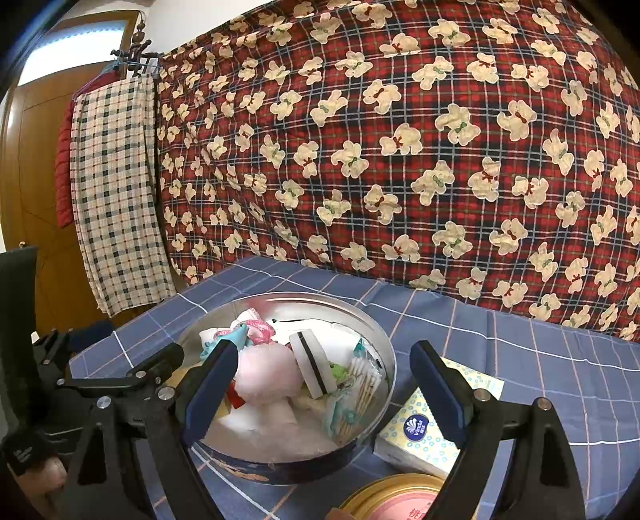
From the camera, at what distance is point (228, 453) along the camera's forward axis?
0.625 feet

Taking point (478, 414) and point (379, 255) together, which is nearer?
point (478, 414)

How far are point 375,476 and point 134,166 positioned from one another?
110.0 cm

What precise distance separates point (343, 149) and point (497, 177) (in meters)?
0.285

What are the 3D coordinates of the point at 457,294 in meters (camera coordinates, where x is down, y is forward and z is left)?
(0.039, 0.453, -0.276)

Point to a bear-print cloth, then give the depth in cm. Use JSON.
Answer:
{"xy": [399, 140], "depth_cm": 36.2}

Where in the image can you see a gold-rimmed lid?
(392,499)

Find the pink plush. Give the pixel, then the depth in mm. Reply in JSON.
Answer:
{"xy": [268, 368], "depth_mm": 232}

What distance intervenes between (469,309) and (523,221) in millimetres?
198

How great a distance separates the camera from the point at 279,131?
0.464 metres

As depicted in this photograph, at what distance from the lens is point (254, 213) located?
2.067ft

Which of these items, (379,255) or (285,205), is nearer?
(379,255)

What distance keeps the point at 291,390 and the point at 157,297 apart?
946mm

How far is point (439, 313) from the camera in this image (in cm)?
41.2

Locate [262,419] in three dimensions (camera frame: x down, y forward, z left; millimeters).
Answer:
(161, 237, 68)

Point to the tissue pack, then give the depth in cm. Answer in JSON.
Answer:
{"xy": [424, 432], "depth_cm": 17.0}

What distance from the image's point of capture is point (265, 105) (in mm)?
448

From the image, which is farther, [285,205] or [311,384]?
[285,205]

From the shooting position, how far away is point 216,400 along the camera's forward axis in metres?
0.083

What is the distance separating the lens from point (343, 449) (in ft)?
0.518

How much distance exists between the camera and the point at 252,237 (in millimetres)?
691
